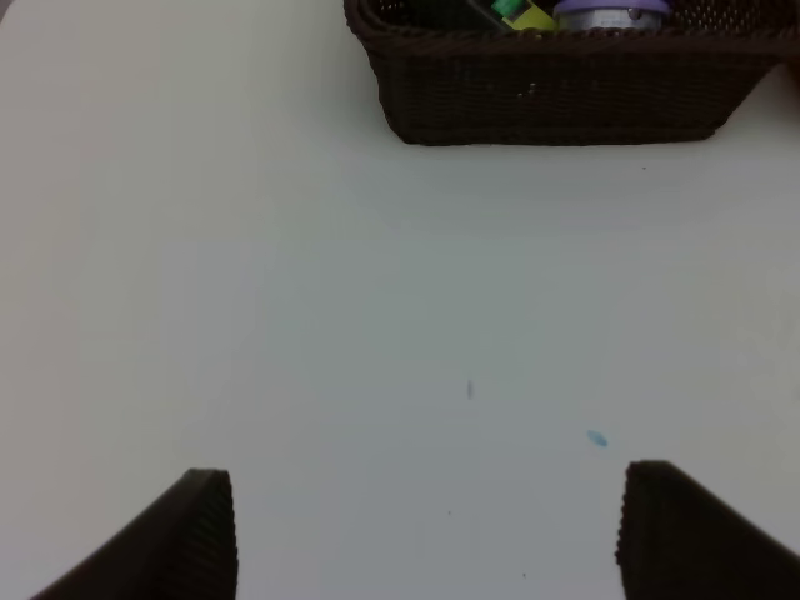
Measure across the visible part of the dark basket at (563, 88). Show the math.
Actual size ~ 25.1 cm
Edges: (374, 73), (768, 73)
Size in pixels = 768 - 374 = 394 px
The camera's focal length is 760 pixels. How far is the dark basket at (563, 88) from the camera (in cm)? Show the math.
Distance = focal length * actual size / size in pixels = 760 * 25.1 / 394 = 48.4 cm
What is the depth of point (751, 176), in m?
0.550
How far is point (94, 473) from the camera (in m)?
0.383
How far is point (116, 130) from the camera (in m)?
0.539
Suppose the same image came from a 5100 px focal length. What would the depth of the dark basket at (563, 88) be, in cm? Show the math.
Distance = focal length * actual size / size in pixels = 5100 * 25.1 / 394 = 324.9 cm
